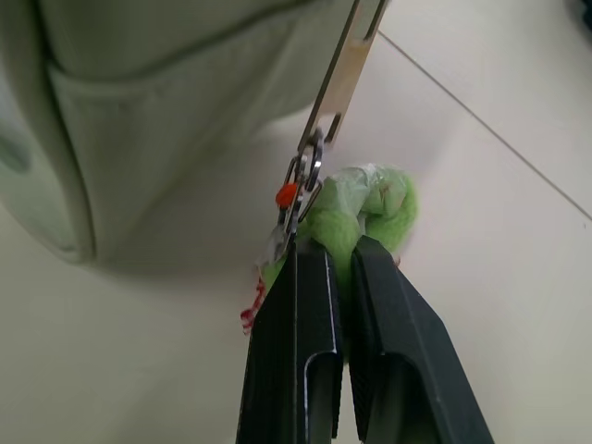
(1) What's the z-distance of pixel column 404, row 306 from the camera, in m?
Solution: 0.066
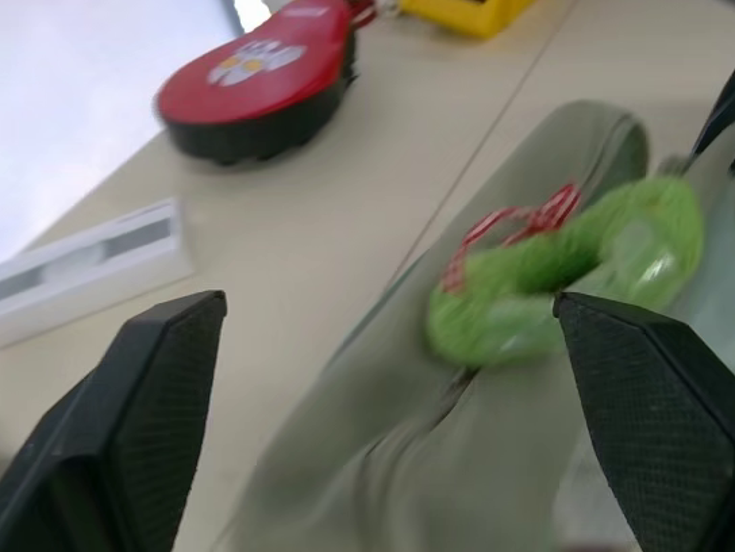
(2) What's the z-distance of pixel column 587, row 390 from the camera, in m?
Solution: 0.095
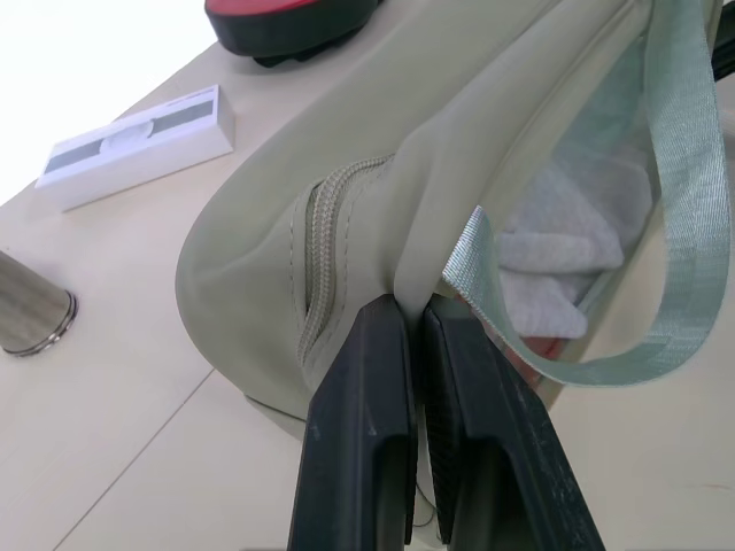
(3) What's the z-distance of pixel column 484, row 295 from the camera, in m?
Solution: 0.100
